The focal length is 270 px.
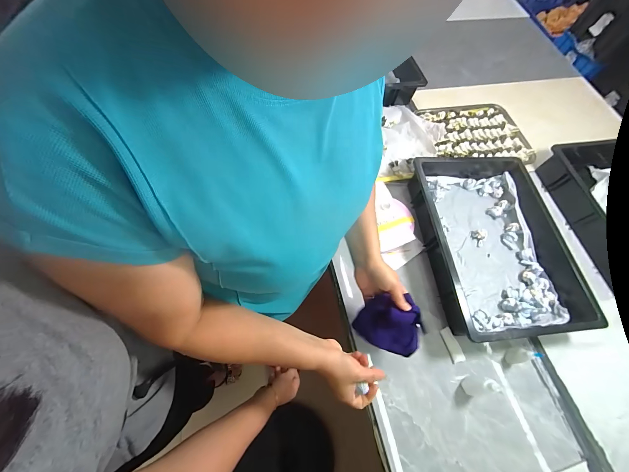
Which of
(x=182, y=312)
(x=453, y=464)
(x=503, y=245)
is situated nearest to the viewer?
(x=182, y=312)

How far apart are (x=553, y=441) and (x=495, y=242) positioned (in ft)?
1.375

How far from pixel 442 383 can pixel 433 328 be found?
0.107 metres

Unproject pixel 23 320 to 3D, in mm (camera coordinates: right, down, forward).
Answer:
(-217, 63, 201)

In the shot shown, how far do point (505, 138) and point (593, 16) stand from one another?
1.549 meters

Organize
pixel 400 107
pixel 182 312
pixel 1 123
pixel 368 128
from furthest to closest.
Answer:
pixel 400 107
pixel 368 128
pixel 182 312
pixel 1 123

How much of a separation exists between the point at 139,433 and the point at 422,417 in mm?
475

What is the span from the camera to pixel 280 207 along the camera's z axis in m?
0.267

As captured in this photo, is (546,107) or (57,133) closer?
(57,133)

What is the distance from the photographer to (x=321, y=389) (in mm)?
1197

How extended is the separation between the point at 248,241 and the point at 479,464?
23.73 inches

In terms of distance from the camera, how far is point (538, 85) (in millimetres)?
1012

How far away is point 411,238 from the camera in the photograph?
2.047 feet

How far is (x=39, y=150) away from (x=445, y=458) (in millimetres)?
700

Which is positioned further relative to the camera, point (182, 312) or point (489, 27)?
point (489, 27)

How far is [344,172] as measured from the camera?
33.4cm

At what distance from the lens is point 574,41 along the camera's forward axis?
163.9 cm

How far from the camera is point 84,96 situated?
0.146 metres

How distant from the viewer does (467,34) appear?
110.8cm

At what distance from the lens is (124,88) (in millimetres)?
164

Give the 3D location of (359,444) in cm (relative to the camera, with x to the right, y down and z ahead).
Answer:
(17.3, 80.5, 103.9)

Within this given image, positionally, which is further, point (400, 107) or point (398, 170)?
point (400, 107)

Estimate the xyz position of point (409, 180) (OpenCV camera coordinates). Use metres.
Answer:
(0.261, -0.154, 0.741)
